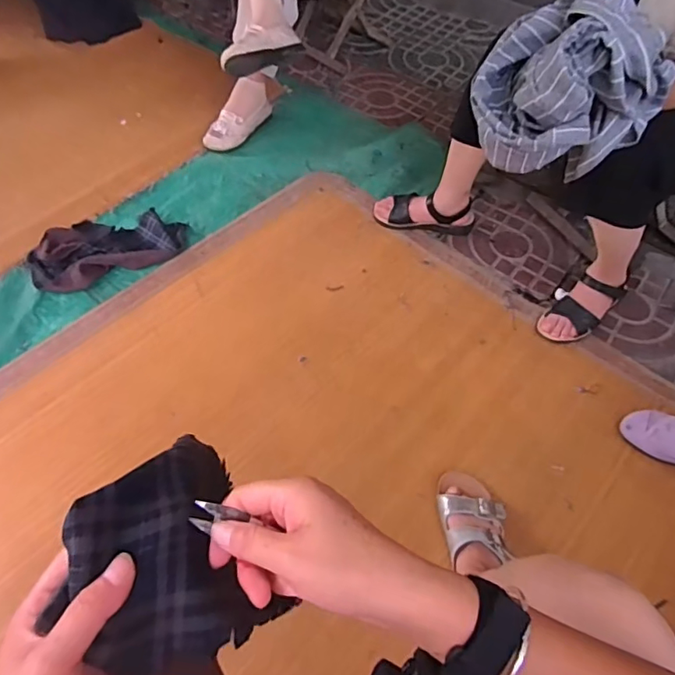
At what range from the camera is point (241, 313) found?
3.910 feet

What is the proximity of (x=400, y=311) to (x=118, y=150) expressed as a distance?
989 mm

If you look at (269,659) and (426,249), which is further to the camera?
(426,249)

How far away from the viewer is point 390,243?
1346 mm

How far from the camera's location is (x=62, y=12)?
175.9cm

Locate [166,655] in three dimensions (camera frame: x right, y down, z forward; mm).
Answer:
(-103, 192, 319)

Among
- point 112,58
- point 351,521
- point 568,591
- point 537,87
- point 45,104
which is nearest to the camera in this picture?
point 351,521

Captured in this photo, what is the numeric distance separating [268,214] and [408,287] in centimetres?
41.0

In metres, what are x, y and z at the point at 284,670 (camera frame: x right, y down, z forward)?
(-0.080, 0.499, 0.790)

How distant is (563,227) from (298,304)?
75.3cm

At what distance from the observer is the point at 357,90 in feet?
5.849

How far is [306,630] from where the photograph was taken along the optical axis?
0.819m

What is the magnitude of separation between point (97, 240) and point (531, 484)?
110.9 cm

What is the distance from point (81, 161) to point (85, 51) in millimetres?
633

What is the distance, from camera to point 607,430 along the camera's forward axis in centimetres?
107.3

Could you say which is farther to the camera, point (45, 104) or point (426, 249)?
point (45, 104)

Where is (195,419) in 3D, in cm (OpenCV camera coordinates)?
(-27.9, 16.1, 103.5)

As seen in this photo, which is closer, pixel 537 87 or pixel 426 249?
pixel 537 87

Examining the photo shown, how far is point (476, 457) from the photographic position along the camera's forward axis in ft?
3.346

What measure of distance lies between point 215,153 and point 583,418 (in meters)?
1.196

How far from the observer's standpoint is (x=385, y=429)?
1.061m

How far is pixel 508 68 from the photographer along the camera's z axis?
0.823 metres

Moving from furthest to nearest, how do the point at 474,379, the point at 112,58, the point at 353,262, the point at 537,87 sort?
the point at 112,58 > the point at 353,262 > the point at 474,379 > the point at 537,87
